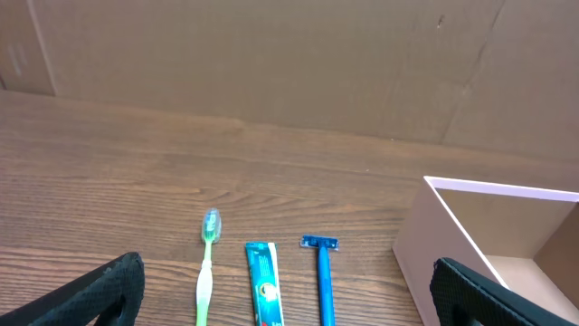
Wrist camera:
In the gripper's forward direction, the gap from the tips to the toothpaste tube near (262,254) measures 16 cm.
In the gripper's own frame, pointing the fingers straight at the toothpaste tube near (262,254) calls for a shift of 3 cm left and 14 cm down.
